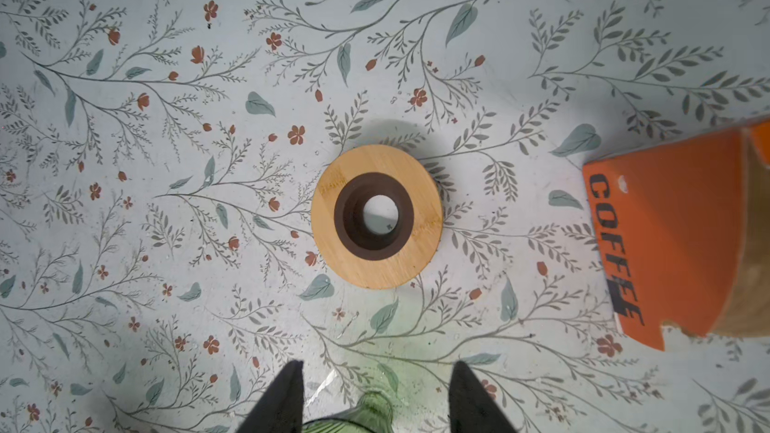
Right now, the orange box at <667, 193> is 15.2 centimeters from the gripper tips.
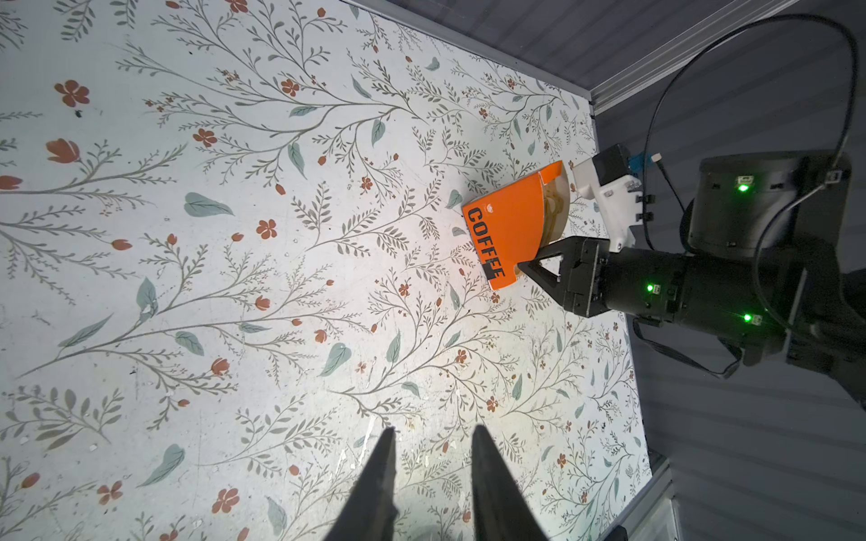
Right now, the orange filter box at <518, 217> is 28.1 centimeters from the gripper tips.
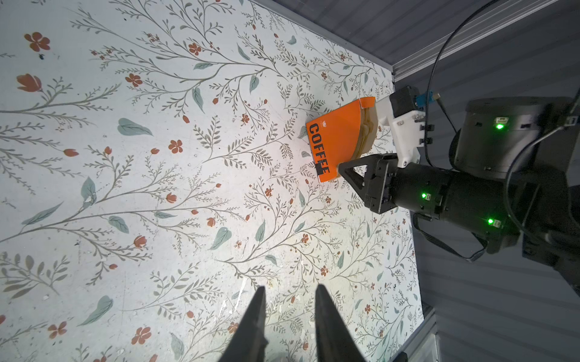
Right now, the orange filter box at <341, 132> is 29.1 centimeters from the gripper tips.
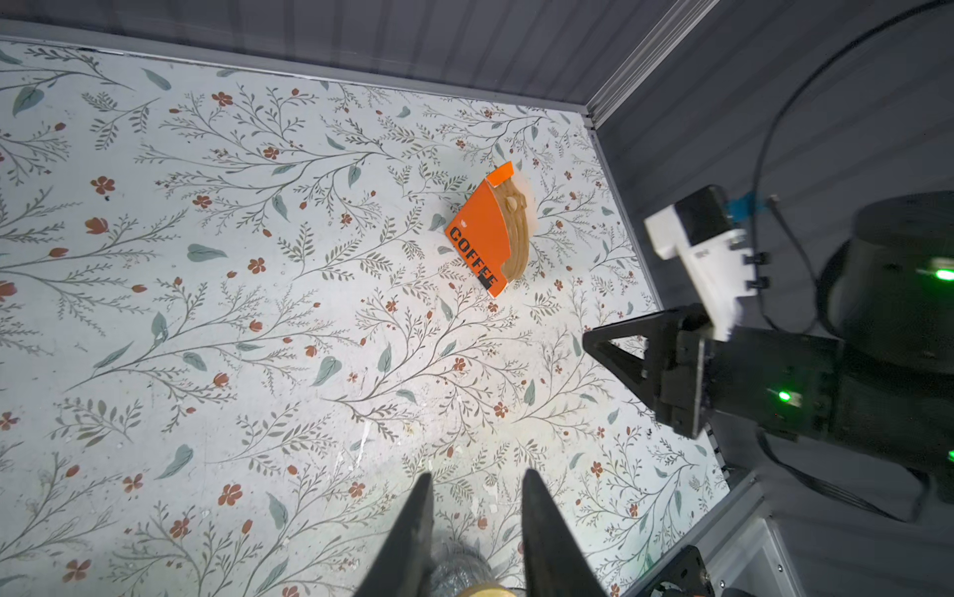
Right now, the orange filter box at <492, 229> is 32.9 centimeters from the gripper tips.
